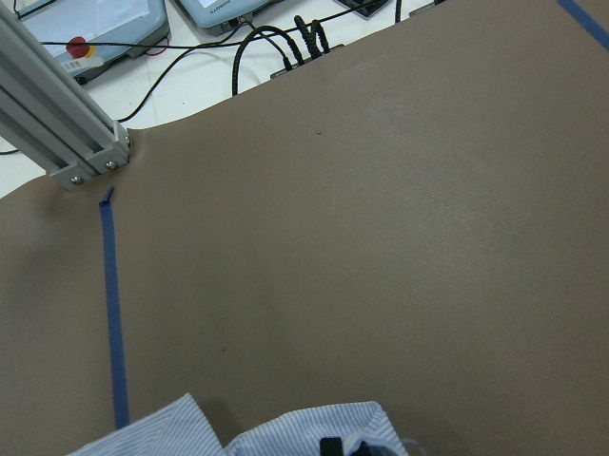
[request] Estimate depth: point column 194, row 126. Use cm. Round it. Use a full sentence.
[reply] From where the picture was taken, point column 194, row 126 is about 38 cm away.
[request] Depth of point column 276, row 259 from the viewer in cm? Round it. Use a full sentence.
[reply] Point column 276, row 259 lies at roughly 30 cm from the camera.
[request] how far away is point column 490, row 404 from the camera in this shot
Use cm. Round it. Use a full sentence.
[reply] From where the picture was taken, point column 490, row 404 is about 23 cm away.
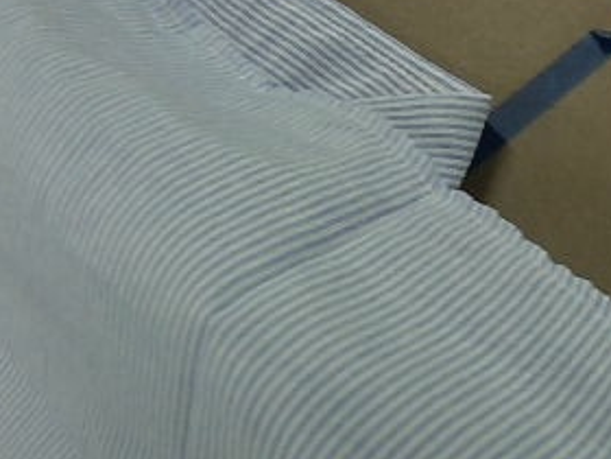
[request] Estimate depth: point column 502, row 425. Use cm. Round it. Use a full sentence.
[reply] From where the picture was taken, point column 502, row 425 is about 17 cm away.
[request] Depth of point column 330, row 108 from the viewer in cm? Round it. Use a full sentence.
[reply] Point column 330, row 108 lies at roughly 25 cm from the camera.
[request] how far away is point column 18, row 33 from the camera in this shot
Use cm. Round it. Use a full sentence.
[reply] From where the picture was taken, point column 18, row 33 is about 28 cm away.
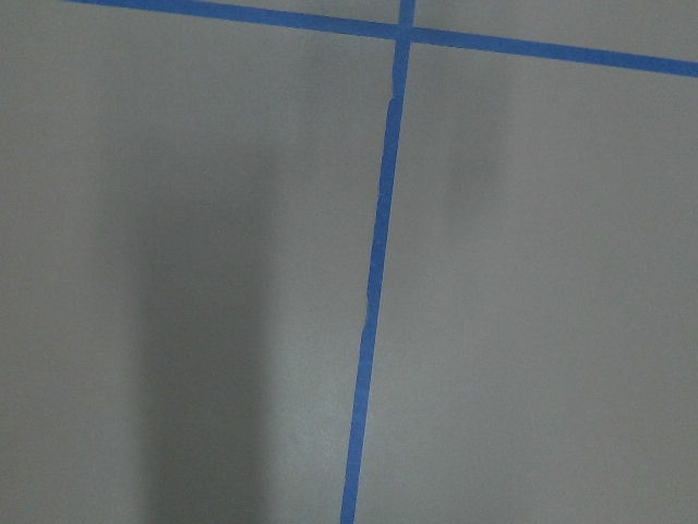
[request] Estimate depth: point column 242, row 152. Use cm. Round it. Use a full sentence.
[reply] From where the picture was taken, point column 242, row 152 is about 34 cm away.
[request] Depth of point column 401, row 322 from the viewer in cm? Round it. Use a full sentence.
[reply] Point column 401, row 322 lies at roughly 35 cm from the camera.
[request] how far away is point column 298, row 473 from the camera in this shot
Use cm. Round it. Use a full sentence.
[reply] From where the picture was taken, point column 298, row 473 is about 36 cm away.
